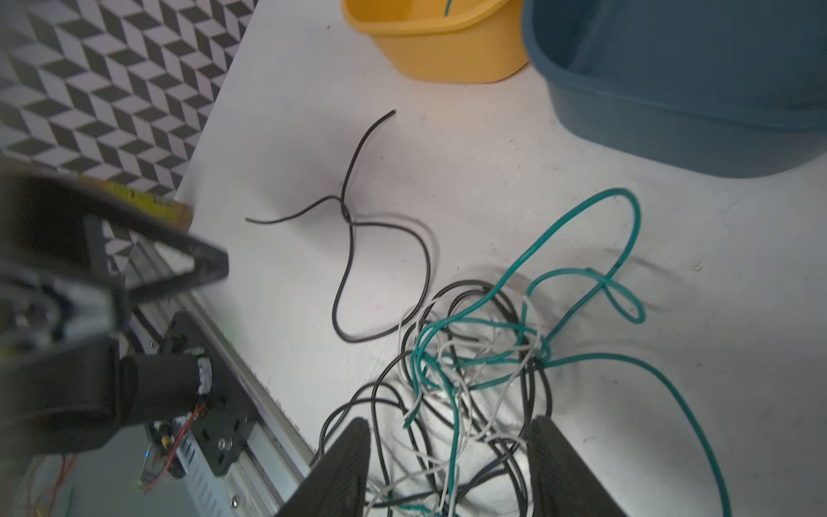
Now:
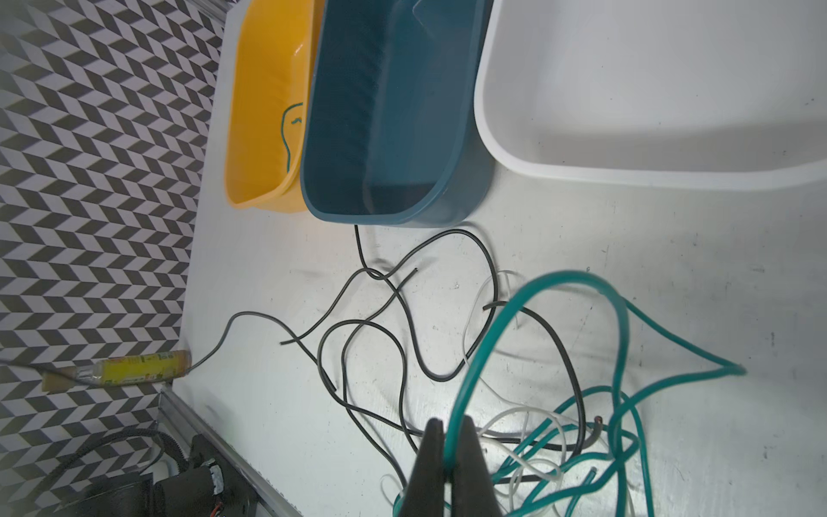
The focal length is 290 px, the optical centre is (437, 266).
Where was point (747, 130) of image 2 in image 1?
out of view
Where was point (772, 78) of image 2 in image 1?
out of view
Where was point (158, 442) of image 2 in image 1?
[123, 299]
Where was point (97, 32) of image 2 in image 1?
out of view
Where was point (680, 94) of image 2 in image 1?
out of view
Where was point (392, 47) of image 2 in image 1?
out of view
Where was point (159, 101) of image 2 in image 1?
out of view
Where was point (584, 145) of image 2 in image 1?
out of view
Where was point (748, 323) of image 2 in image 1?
out of view
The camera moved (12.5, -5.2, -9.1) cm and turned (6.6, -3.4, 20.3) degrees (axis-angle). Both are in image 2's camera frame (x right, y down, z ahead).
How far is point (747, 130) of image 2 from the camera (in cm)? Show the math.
Match in image 1: out of view, so can't triangulate
Estimated depth: about 14.0 cm
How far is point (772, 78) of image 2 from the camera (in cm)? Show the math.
Match in image 1: out of view, so can't triangulate
Estimated depth: about 13.7 cm
